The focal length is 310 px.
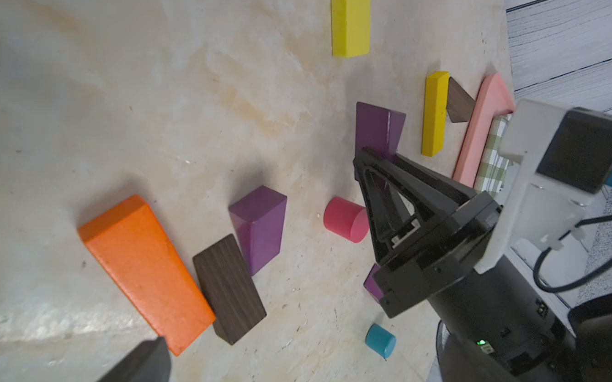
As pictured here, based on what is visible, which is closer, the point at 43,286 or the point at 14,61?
the point at 14,61

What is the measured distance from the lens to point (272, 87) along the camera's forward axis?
7.59 inches

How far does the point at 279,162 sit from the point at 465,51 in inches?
13.18

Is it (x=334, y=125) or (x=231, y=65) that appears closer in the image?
(x=231, y=65)

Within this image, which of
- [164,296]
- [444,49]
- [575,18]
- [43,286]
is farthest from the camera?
[575,18]

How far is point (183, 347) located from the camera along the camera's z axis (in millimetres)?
182

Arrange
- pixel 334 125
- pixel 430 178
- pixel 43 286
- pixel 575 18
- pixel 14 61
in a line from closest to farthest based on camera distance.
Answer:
pixel 14 61, pixel 43 286, pixel 430 178, pixel 334 125, pixel 575 18

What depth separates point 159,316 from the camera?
0.541 feet

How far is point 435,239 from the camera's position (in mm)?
184

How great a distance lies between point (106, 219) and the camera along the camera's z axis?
13.8 centimetres

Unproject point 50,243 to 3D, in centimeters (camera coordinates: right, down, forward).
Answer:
(-11.0, 2.1, 13.0)

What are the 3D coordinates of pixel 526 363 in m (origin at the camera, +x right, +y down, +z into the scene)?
(0.120, 0.087, 0.175)

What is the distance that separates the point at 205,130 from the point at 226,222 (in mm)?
59

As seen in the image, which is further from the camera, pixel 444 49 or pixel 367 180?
pixel 444 49

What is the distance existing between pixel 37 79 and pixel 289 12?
135 millimetres

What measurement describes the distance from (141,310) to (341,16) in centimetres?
20.7

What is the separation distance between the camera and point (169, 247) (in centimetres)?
15.8

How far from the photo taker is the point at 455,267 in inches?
6.62

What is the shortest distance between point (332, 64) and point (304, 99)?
0.04m

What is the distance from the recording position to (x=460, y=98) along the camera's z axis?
1.299 feet

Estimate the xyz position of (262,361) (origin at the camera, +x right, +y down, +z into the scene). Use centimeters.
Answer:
(-3.7, 13.4, 26.4)

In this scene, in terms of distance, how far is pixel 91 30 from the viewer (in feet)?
0.39

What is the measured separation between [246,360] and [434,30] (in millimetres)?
354
